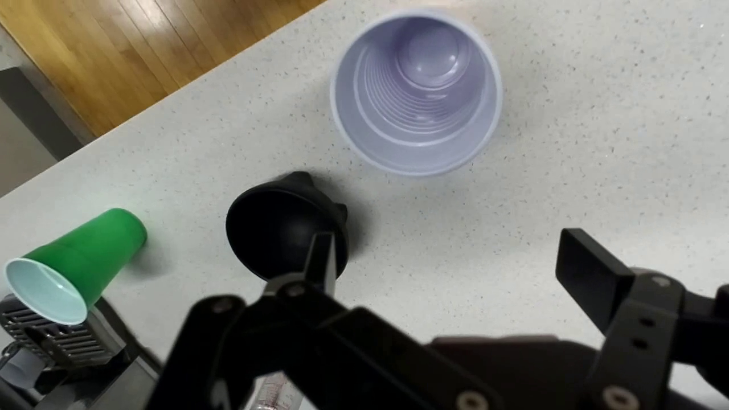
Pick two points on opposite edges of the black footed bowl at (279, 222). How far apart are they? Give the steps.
Actual size ~ 12.0 cm
Opposite edges: (225, 229), (346, 222)
Apparent size = sqrt((346 - 225)**2 + (229 - 222)**2) = 121 px
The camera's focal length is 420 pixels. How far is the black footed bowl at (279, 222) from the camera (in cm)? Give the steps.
Depth = focal length * actual size / apparent size = 420 * 12.0 / 121 = 41.7 cm
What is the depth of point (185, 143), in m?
0.435
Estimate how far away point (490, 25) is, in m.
0.314
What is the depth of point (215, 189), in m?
0.460
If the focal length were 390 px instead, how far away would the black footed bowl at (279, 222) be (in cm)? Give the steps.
Depth = focal length * actual size / apparent size = 390 * 12.0 / 121 = 38.7 cm
